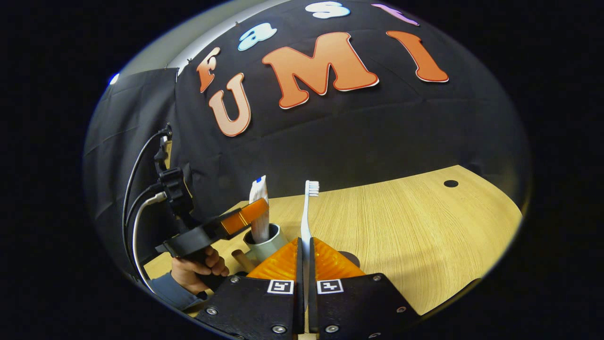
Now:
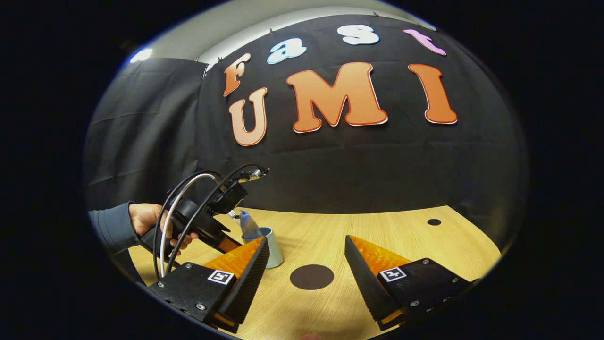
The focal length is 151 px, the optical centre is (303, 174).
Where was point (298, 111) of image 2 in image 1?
[281, 87]
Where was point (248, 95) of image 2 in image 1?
[225, 84]
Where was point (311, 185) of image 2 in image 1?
[312, 163]
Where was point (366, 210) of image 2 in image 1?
[376, 180]
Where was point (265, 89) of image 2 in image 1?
[241, 74]
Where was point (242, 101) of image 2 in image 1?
[220, 92]
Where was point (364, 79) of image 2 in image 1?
[345, 46]
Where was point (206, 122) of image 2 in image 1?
[189, 121]
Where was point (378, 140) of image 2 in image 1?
[373, 103]
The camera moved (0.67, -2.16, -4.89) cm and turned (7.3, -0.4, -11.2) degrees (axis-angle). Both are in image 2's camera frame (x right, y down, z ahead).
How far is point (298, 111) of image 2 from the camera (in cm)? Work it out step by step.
Match in image 1: (281, 87)
Lens distortion: too large to triangulate
Depth ≈ 56.8 cm
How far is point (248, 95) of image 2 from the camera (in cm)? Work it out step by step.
Match in image 1: (225, 84)
Lens distortion: too large to triangulate
Depth ≈ 66.9 cm
